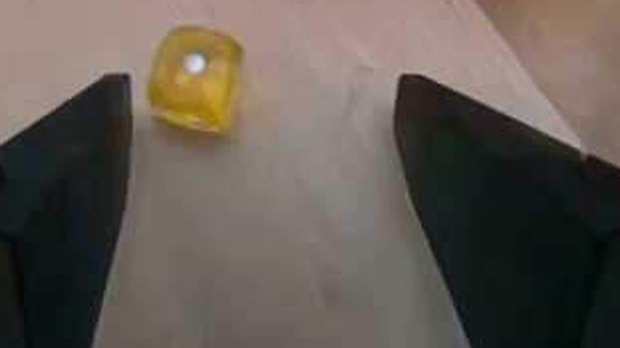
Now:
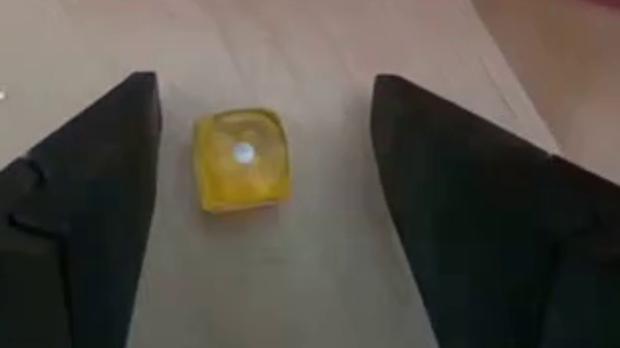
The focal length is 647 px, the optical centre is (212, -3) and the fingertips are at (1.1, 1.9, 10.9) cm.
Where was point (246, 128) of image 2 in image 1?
[197, 43]
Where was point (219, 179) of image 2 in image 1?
[179, 92]
